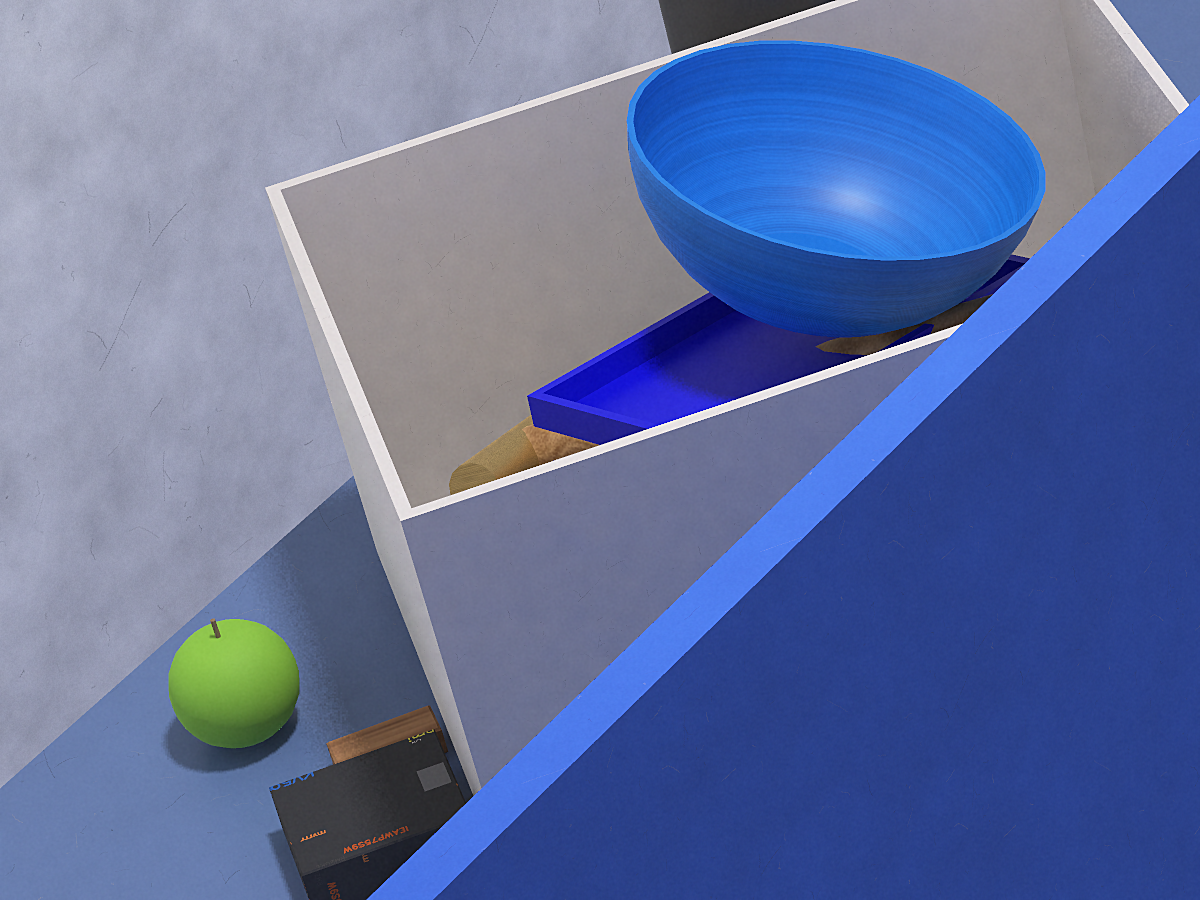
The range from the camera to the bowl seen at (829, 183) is 2.26 m.
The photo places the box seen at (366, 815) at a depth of 2.19 m.
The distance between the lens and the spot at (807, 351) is 2.21 m.
